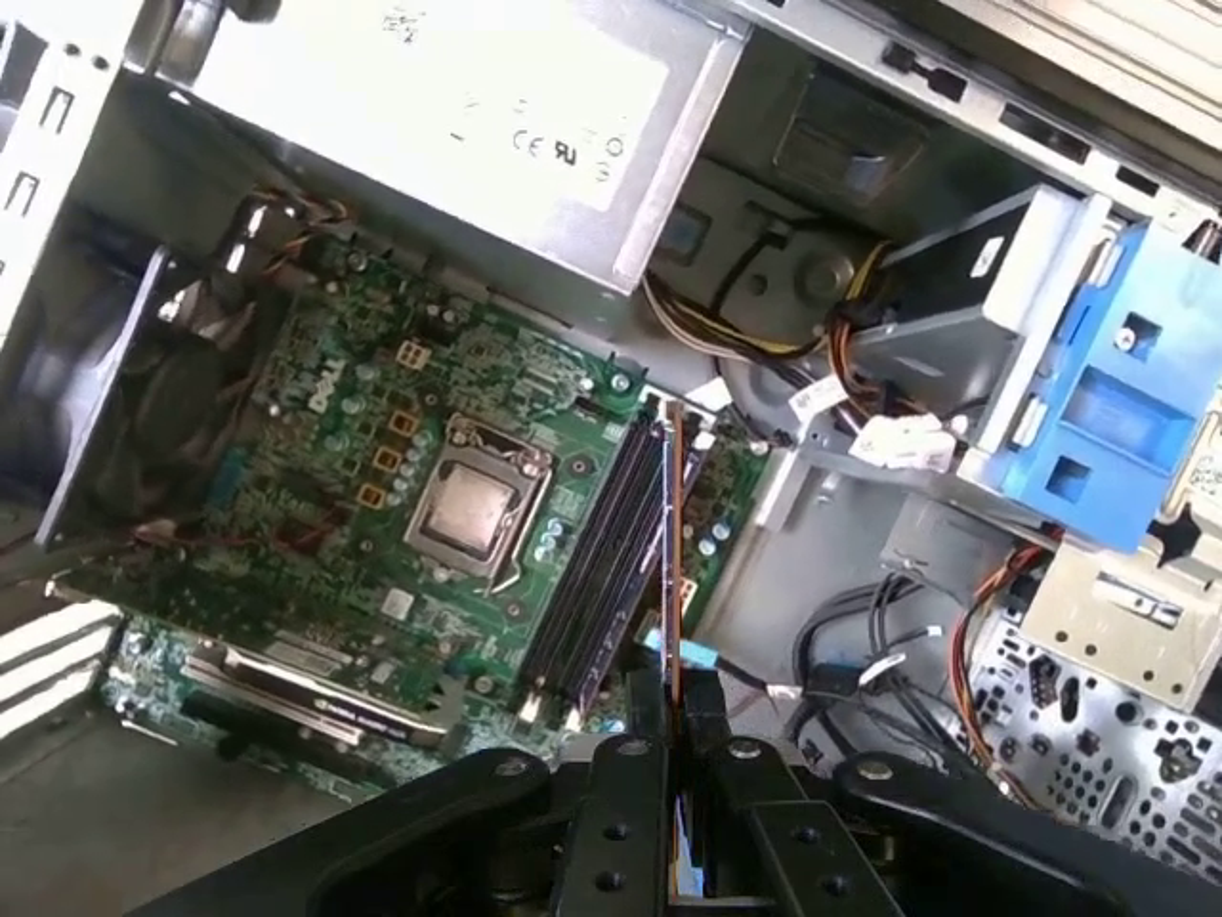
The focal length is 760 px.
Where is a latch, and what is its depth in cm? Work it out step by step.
Pixel: (1117, 409)
Endpoints: (1062, 524), (1189, 251)
Apparent size = √((1189 − 1062)² + (524 − 251)²) = 301 px
Actual size ≈ 8.2 cm
Distance = focal length × actual size ÷ apparent size = 760 × 8.2 ÷ 301 = 20.7 cm
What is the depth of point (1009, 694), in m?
0.361
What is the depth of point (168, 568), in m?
0.321
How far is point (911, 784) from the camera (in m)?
0.104
